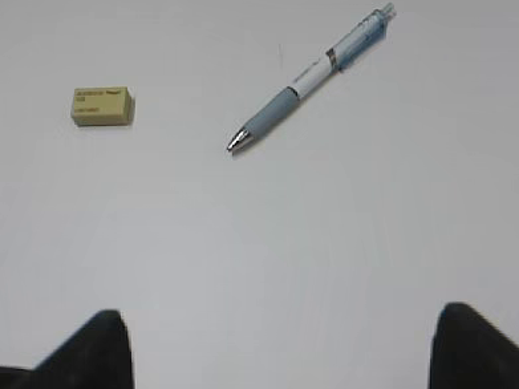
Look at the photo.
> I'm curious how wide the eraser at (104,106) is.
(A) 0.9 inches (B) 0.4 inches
(A)
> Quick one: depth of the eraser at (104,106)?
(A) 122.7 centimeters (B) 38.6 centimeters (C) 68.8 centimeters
(B)
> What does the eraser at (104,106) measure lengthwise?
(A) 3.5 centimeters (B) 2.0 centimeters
(A)
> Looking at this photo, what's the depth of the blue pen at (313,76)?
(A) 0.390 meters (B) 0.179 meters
(A)
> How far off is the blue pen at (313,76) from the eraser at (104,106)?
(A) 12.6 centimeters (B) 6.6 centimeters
(A)
